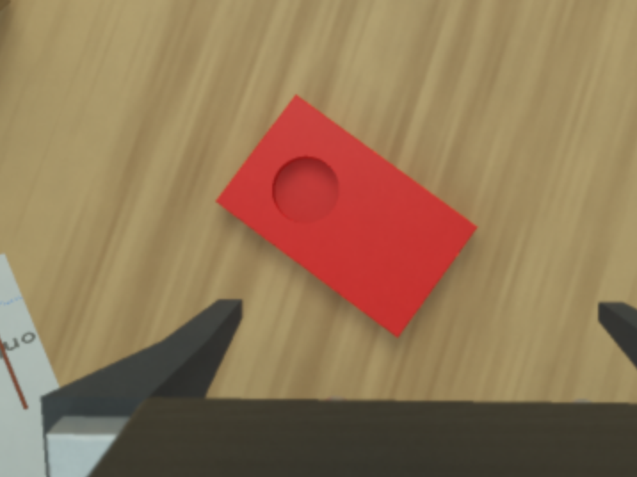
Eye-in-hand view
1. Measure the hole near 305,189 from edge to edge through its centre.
~0.8 inches
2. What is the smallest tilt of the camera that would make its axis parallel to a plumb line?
~4 degrees
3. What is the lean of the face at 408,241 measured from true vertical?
~90 degrees
